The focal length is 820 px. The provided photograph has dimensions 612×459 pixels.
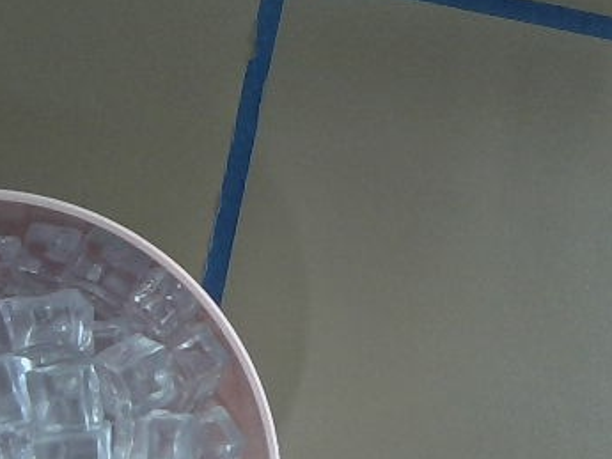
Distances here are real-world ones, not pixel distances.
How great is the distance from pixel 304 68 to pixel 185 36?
5.5 centimetres

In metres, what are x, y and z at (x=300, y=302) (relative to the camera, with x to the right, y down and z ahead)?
(-0.002, 0.033, 0.370)

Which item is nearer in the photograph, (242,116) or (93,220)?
(93,220)

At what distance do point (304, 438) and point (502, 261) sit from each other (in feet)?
0.395

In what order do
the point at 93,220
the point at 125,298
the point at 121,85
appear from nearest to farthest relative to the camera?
the point at 93,220
the point at 125,298
the point at 121,85

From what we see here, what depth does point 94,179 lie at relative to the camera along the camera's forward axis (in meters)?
0.366

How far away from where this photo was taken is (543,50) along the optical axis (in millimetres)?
365

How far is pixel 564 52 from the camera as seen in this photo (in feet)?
1.197

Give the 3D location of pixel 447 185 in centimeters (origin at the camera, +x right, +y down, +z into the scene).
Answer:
(6.4, -2.0, 36.8)

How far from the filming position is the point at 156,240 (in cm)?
36.8

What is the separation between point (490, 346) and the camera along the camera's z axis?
1.222 feet

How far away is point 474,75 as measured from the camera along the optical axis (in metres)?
0.365

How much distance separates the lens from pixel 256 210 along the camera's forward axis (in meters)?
0.367

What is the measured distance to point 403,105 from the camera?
36.5 centimetres

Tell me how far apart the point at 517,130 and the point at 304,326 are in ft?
0.427

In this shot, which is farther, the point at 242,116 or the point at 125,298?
the point at 242,116

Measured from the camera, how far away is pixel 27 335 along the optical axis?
1.016ft

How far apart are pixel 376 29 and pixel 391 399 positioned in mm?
167

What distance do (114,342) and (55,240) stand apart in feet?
0.147

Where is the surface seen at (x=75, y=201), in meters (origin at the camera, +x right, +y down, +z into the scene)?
(-0.103, -0.013, 0.366)

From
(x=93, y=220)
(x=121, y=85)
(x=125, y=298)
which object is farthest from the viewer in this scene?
(x=121, y=85)

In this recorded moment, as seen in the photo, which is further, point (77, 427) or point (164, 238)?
point (164, 238)

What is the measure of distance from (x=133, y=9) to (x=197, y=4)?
28 millimetres
